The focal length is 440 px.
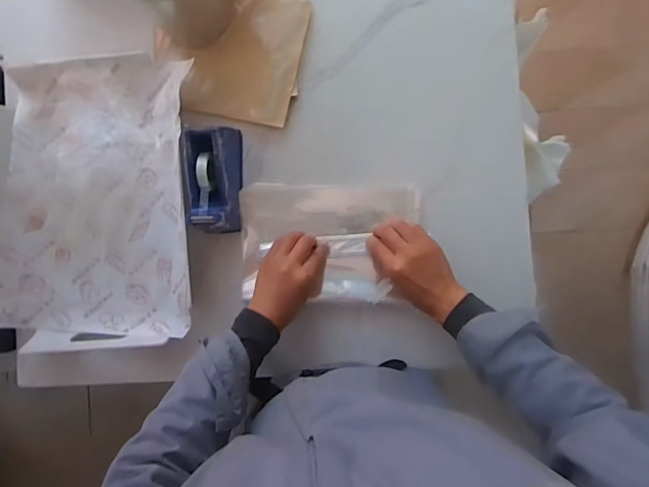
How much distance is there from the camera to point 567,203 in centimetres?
170.4

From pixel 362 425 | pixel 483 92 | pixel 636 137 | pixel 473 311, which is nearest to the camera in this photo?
pixel 362 425

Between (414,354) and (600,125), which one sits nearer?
(414,354)

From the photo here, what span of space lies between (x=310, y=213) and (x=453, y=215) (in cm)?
19.8

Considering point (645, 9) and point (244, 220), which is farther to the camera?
point (645, 9)

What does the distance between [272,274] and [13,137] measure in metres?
0.422

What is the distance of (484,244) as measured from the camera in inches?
23.94

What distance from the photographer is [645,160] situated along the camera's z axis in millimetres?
1519

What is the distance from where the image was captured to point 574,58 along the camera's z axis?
174.4 cm

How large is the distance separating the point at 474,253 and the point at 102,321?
20.61 inches

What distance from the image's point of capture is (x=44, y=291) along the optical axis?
618mm

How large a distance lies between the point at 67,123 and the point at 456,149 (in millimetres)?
545

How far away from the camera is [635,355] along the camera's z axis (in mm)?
1403

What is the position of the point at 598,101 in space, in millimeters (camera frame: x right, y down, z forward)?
(1039, -538, 1672)

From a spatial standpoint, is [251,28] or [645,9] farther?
[645,9]

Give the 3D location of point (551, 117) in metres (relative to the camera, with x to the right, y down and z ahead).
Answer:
(0.918, -0.511, 1.786)

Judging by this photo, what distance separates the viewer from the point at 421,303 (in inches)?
20.96

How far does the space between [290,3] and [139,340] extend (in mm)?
497

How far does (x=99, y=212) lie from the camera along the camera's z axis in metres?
0.614

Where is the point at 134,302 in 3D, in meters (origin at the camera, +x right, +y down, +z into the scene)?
(-0.264, 0.082, 0.615)

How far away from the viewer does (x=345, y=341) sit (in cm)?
59.5

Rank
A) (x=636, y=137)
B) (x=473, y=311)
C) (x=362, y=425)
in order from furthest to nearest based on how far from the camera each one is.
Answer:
(x=636, y=137) > (x=473, y=311) > (x=362, y=425)

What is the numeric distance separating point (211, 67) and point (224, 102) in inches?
2.22
